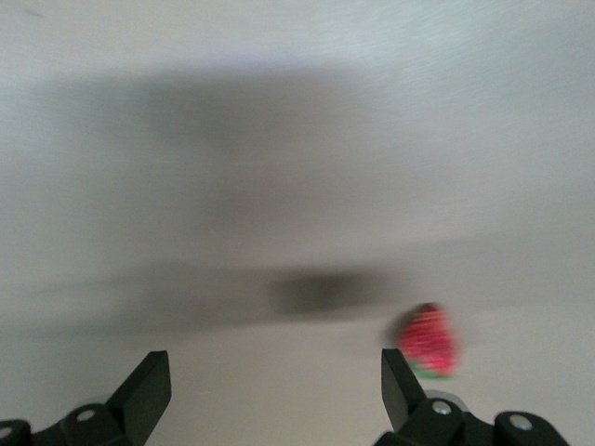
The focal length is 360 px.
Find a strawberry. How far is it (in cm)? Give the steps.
Location: (426, 341)
Edges: (407, 323), (458, 354)
Apparent span = sqrt((458 - 407)**2 + (354 - 323)**2) = 60 px
True span ~ 2.9 cm
Distance from the camera = focal length * true span / apparent span = 360 * 2.9 / 60 = 17.4 cm
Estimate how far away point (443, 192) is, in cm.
17.2
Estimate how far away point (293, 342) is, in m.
0.21
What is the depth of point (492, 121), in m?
0.16
